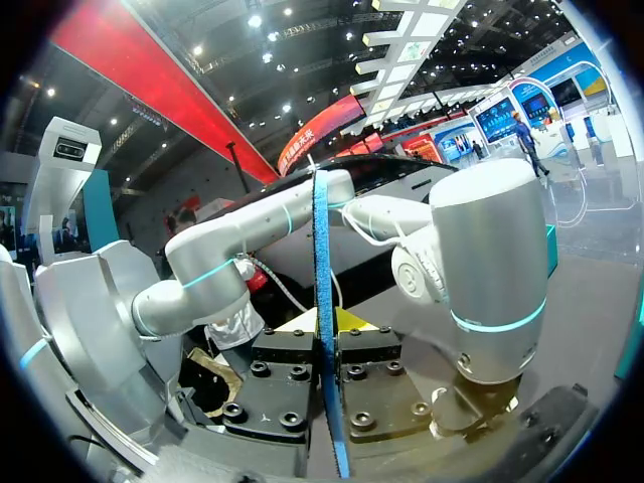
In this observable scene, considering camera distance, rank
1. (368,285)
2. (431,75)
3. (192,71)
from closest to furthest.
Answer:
(368,285), (192,71), (431,75)

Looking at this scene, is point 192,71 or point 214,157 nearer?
point 192,71

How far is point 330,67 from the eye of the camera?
15.911 feet

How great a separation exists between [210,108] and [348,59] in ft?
13.336

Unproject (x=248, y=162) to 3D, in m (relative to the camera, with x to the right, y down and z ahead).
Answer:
(-2.537, -2.236, 6.340)

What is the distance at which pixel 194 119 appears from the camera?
4.177m

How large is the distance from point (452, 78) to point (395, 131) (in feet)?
11.624

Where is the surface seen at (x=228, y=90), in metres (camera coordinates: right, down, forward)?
(-2.574, -3.736, 4.298)

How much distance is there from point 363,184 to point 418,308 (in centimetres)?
224.6

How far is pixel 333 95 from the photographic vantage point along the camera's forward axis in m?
5.990

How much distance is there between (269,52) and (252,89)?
120.8 centimetres

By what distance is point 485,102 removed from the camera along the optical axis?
5021 millimetres

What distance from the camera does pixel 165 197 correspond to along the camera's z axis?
569.6cm

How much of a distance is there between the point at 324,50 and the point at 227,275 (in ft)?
20.355

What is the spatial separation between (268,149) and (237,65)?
3.243 m

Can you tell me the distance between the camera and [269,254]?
2649 mm

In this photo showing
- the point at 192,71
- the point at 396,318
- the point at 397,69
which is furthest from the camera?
the point at 397,69

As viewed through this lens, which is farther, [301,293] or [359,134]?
[359,134]

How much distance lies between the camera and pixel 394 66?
4.901 meters

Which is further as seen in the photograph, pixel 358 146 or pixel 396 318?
pixel 358 146

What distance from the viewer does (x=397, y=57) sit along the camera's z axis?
4537mm

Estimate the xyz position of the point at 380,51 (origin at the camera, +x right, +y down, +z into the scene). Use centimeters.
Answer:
(162.1, -536.0, 453.0)

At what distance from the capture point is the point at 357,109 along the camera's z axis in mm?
5755
